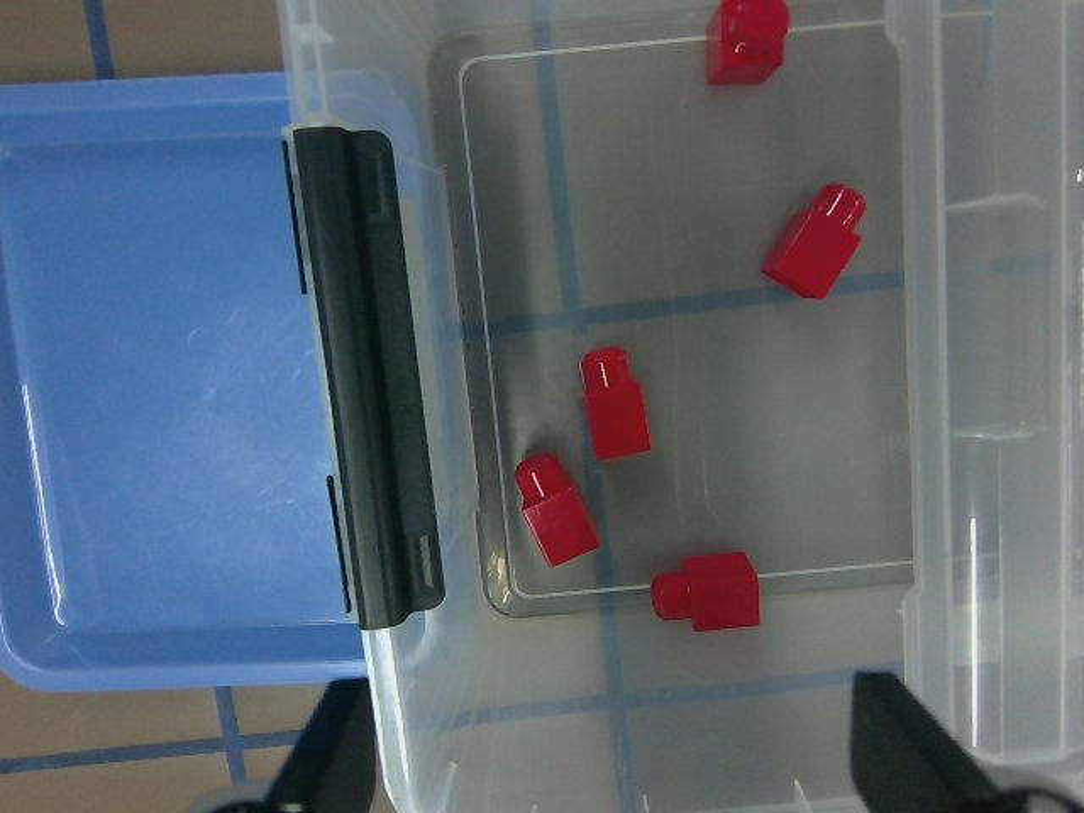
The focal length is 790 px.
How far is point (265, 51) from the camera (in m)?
0.419
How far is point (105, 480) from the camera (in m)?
0.454
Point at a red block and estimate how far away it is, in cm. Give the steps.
Position in the image: (815, 249)
Edges: (790, 288), (852, 189)
Apparent size = √((852 - 790)² + (288 - 189)²) = 117 px
Actual size ≈ 5.9 cm
Depth = focal length · actual size / apparent size = 790 · 5.9 / 117 = 39.8 cm
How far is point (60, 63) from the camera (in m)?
0.420
